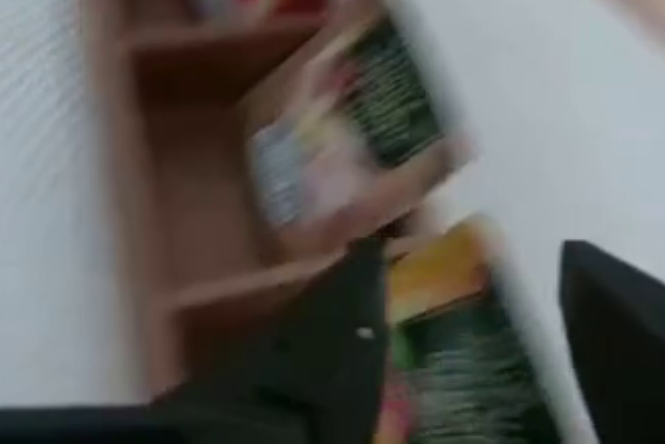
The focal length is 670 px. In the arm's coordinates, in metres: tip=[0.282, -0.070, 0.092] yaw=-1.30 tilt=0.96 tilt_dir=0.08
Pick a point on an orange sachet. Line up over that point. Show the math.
Orange sachet: pixel (459, 363)
Going straight down, the gripper lands at: (397, 355)
Error right in the image ≈ 0.013 m
Error up in the image ≈ -0.003 m
Image right, in the arm's axes = (cos(yaw), sin(yaw)) = (cos(-1.30), sin(-1.30)) = (0.267, -0.964)
Image up, in the arm's axes = (-sin(yaw), cos(yaw)) = (0.964, 0.267)
Move = error right × image right + error up × image up = 0.013 × (0.267, -0.964) + (-0.003) × (0.964, 0.267) = (0.001, -0.013) m
Goal = tip + move = (0.282, -0.070) + (0.001, -0.013) = (0.283, -0.083) m
Distance to move = √(0.001² + (-0.013)²) = 0.013 m
Lined up already (within 0.02 m)? 0.013 < 0.02, so yes
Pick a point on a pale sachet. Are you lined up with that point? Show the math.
Pale sachet: pixel (348, 131)
Going straight down, the gripper lands at: (397, 355)
Error right in the image ≈ -0.013 m
Error up in the image ≈ 0.064 m
Image right, in the arm's axes = (cos(yaw), sin(yaw)) = (cos(-1.30), sin(-1.30)) = (0.267, -0.964)
Image up, in the arm's axes = (-sin(yaw), cos(yaw)) = (0.964, 0.267)
Move = error right × image right + error up × image up = -0.013 × (0.267, -0.964) + 0.064 × (0.964, 0.267) = (0.058, 0.030) m
Goal = tip + move = (0.282, -0.070) + (0.058, 0.030) = (0.340, -0.040) m
Distance to move = √(0.058² + 0.030²) = 0.065 m
Lined up (within 0.02 m)? 0.065 ≥ 0.02, so no
